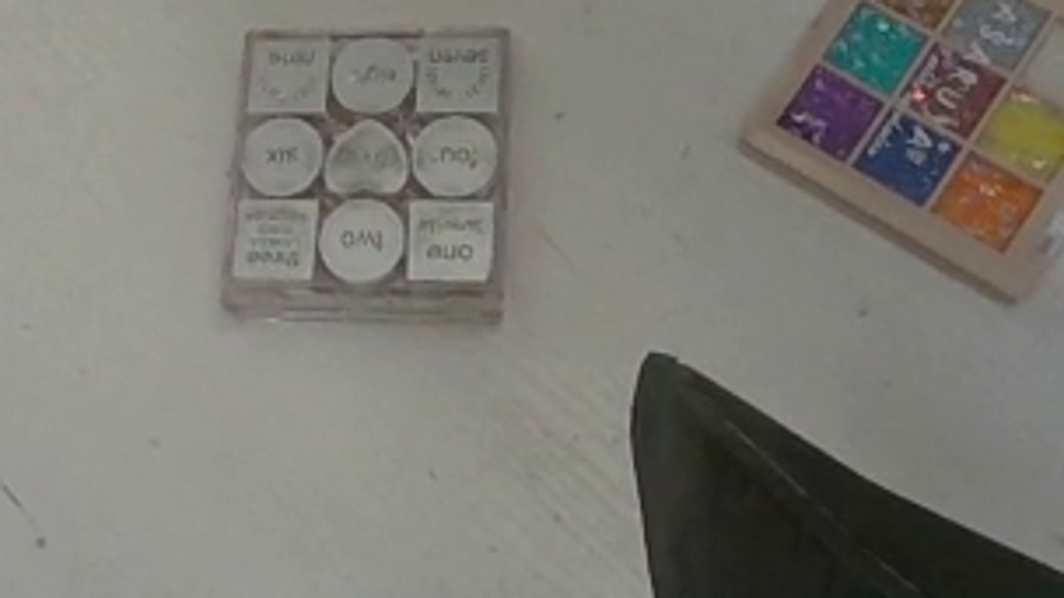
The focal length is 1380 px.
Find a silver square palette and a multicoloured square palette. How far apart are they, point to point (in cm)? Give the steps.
Silver square palette: at (376, 134), depth ≈ 32.4 cm
Multicoloured square palette: at (964, 85), depth ≈ 30.8 cm
Offset across the image ≈ 13.3 cm
Depth offset = 32.4 - 30.8 = 1.6 cm
Total distance = √(offset across the image² + depth offset²) = √(13.3² + 1.6²) = 13.4 cm
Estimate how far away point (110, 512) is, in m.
0.319
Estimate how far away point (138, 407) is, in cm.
32.5
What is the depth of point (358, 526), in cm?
30.8
